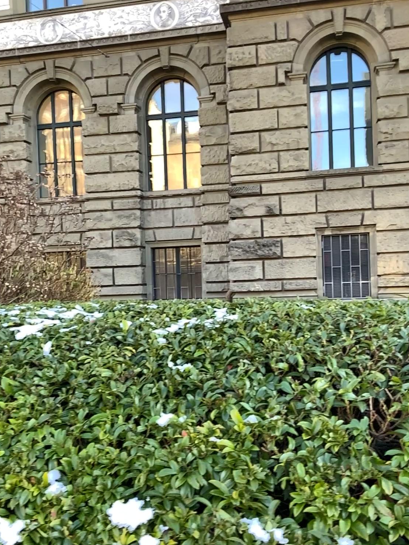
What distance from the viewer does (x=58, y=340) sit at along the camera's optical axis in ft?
9.18

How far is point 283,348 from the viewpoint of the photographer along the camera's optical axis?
8.40 ft

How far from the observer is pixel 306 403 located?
87.3 inches

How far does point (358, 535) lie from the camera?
5.58 feet

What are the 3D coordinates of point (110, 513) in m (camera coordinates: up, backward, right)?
(-0.78, -1.87, -0.30)

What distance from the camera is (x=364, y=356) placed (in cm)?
245

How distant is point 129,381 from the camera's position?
2477mm

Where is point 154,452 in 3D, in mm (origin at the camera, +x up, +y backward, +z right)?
(-640, -2059, -177)

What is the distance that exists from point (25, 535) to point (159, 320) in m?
1.37

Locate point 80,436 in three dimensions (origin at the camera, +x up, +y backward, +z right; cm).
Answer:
(-61, -216, -46)

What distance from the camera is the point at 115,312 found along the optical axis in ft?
10.6

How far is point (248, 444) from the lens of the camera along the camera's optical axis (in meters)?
2.05

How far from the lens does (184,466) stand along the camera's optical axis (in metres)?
1.99

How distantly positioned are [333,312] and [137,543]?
1.69m

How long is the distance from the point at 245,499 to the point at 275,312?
1417 mm
